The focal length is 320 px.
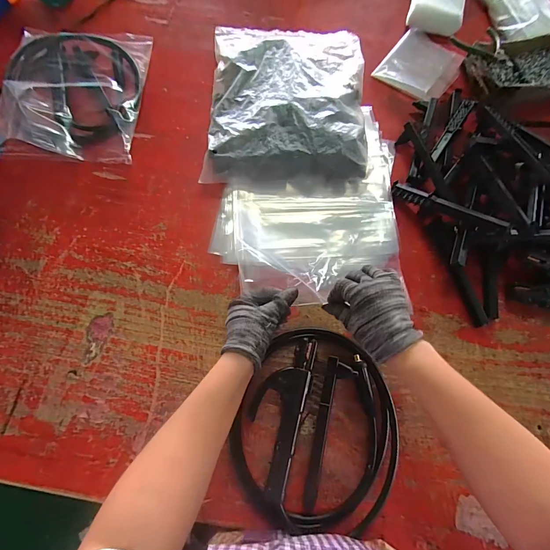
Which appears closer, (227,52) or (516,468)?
(516,468)

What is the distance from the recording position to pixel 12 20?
2.320 feet

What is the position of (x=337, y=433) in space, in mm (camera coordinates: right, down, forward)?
(85, 216, 437)

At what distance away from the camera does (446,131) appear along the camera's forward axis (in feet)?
1.900

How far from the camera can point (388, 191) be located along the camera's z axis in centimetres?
55.7

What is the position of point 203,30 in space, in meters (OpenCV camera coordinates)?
(-0.154, -0.523, 0.686)

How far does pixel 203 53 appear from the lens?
66.0 centimetres

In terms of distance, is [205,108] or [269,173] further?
[205,108]

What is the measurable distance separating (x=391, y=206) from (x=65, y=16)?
0.815 metres

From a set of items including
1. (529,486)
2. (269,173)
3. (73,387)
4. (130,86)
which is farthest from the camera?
(130,86)

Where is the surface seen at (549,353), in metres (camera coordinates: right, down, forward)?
(0.404, 0.115, 0.474)

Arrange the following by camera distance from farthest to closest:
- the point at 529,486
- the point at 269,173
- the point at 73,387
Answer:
the point at 269,173, the point at 73,387, the point at 529,486

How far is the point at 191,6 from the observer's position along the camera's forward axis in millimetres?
724

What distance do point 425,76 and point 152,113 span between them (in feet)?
1.798

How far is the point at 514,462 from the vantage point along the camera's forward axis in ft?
0.932

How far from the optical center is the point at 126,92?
2.020 ft

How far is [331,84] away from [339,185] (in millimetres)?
180

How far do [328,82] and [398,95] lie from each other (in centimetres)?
16.3

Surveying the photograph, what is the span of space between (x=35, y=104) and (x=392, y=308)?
0.691m

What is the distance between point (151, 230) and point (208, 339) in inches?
8.24

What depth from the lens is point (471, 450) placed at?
30.5cm

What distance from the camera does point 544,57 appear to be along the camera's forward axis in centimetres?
65.6

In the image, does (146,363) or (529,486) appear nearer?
(529,486)
